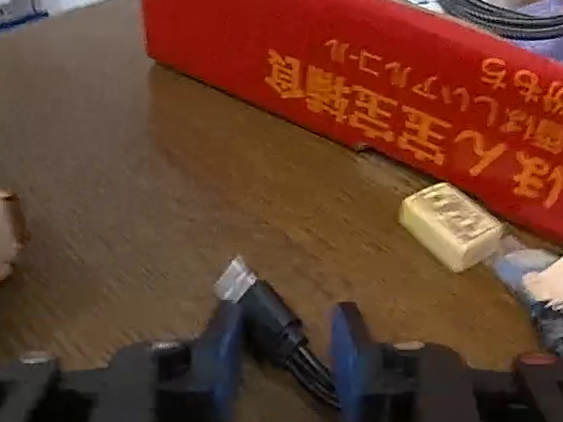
Q: If a robot misplaced the black USB plug onto the small yellow eraser-like block seen at column 451, row 225's location, which direction in the image fixes it, right or left?
A: left
Q: Tapping the black USB plug on its left side as the camera sees it: will that move the black USB plug away from the small yellow eraser-like block seen at column 451, row 225?
A: no
Q: Sorting the black USB plug and the small yellow eraser-like block seen at column 451, row 225 by pixel row counted from the top, smallest first, which ends up first in the list: the small yellow eraser-like block seen at column 451, row 225 or the black USB plug?
A: the small yellow eraser-like block
